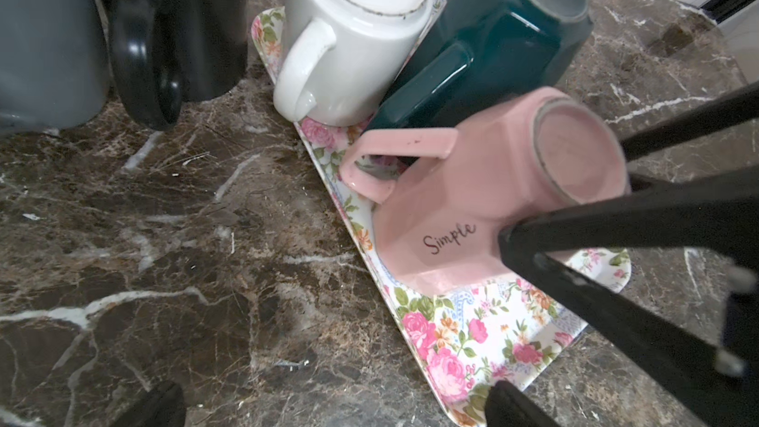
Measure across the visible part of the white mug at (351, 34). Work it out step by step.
Real size ≈ 7.6 cm
Edges: (284, 26), (414, 43)
Size in pixels = √((414 − 284)² + (43 − 26)²) = 131 px
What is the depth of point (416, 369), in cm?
19.8
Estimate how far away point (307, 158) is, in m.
0.22
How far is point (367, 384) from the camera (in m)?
0.19
